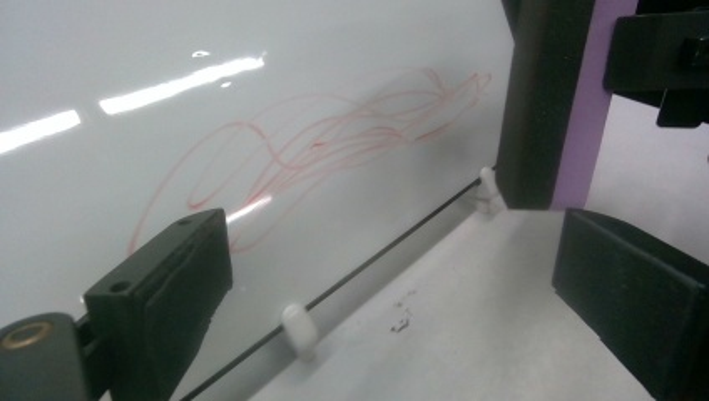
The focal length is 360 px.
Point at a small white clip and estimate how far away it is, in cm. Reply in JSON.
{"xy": [296, 321], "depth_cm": 16.9}
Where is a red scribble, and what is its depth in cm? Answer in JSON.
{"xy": [321, 134], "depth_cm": 19.1}
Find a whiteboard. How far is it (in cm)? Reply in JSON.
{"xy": [296, 112], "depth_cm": 18.3}
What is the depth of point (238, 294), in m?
0.16
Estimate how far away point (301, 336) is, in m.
0.17
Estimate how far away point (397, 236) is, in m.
0.21
